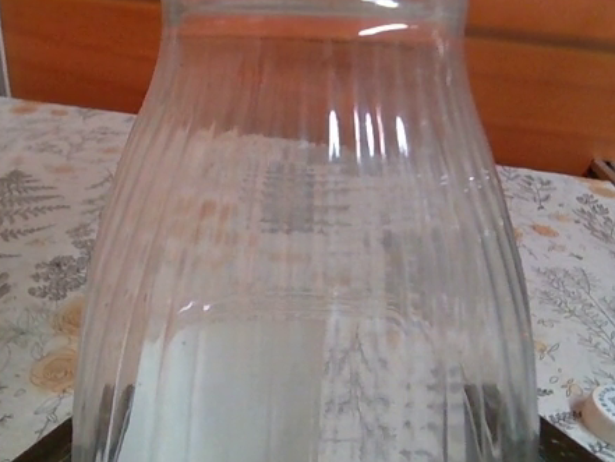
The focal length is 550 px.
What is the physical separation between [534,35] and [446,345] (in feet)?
1.91

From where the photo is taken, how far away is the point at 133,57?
0.63m

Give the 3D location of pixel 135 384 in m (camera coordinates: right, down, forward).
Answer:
(-0.022, 0.019, 0.068)

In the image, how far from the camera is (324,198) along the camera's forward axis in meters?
0.07

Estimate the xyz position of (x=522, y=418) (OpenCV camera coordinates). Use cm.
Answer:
(2.9, 2.5, 7.4)

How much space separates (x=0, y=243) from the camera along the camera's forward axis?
34.2cm

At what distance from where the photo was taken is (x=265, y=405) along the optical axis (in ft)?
0.22

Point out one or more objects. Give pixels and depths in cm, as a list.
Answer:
- bottle (304, 285): 7.1 cm

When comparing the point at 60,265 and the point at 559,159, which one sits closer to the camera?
the point at 60,265

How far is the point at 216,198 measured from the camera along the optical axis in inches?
2.92

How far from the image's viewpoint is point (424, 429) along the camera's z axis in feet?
0.23

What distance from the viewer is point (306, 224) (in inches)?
2.88

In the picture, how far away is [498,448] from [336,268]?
3.1cm

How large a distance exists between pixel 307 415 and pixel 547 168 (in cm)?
62.9

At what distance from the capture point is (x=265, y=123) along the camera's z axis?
7.7 centimetres

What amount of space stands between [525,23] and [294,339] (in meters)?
0.59

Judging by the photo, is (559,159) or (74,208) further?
(559,159)

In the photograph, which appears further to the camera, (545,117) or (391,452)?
(545,117)
